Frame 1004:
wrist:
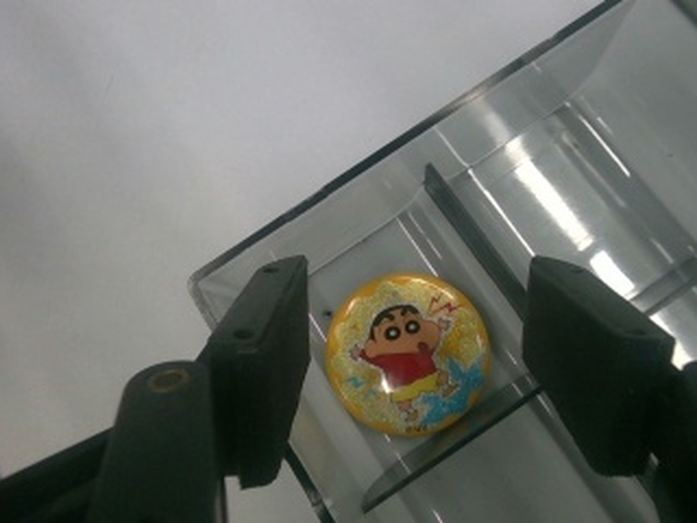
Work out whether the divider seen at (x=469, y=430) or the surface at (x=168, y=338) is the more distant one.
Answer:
surface at (x=168, y=338)
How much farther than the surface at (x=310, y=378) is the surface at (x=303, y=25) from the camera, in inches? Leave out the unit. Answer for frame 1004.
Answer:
0.9
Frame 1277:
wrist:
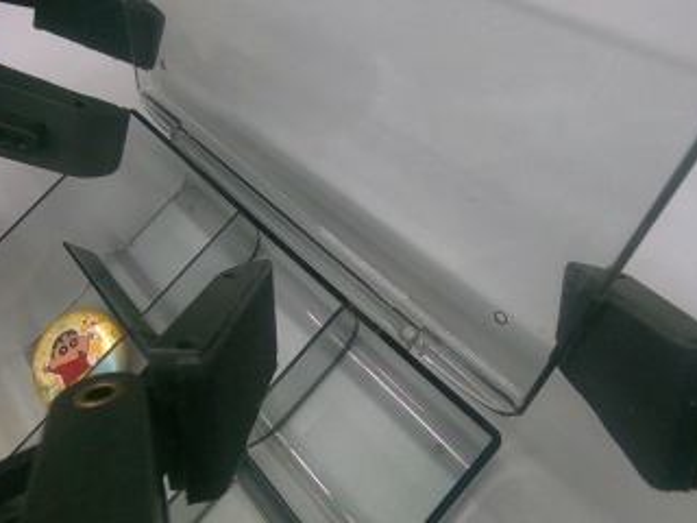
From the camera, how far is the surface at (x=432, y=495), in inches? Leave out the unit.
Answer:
5.7
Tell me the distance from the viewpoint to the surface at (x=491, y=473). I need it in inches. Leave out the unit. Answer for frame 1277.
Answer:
5.6
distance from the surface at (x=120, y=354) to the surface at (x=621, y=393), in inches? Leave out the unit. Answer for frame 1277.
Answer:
7.0
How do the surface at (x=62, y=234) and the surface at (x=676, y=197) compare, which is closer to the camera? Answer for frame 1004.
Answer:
surface at (x=676, y=197)
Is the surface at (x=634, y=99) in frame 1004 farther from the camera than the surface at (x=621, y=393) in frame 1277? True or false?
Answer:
True.
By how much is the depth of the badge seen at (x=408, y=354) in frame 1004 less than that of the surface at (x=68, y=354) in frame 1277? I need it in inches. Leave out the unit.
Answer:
2.8
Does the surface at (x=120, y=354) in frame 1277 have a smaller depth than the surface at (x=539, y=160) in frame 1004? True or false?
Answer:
False.
